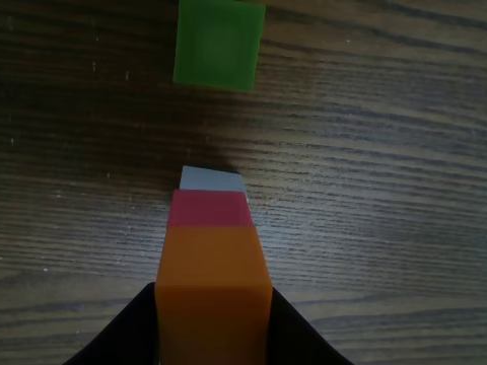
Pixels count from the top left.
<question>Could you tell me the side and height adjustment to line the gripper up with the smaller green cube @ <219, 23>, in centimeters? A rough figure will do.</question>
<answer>Right 0 cm, up 7 cm</answer>
